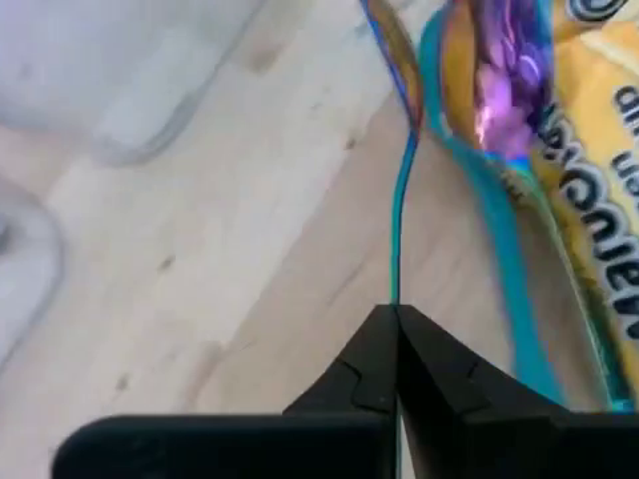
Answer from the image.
camera range gap pixel (169, 201) over pixel (591, 51): 4.7 cm.
pixel (80, 339) depth estimate: 16.7 cm.
camera-to-pixel (103, 256) distance: 17.1 cm.
dist pixel (169, 201) to pixel (320, 166): 6.0 cm.
pixel (320, 166) camera depth: 17.1 cm.
pixel (80, 339) / pixel (103, 256) distance: 3.2 cm.
sensor-to-pixel (333, 316) distance: 16.2 cm.
